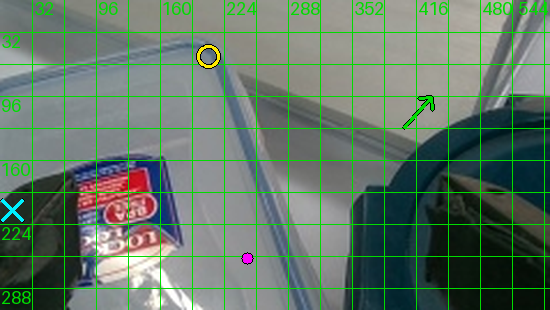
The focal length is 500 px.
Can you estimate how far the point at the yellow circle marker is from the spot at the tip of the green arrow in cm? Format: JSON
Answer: {"value_cm": 12.8}
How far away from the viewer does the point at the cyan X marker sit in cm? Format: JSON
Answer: {"value_cm": 7.9}
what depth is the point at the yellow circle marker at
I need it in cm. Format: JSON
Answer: {"value_cm": 23.3}
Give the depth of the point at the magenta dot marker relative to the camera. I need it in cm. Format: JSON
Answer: {"value_cm": 16.0}
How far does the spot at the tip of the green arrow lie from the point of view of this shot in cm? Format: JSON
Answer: {"value_cm": 28.6}
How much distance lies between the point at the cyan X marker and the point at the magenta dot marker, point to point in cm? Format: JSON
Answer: {"value_cm": 9.1}
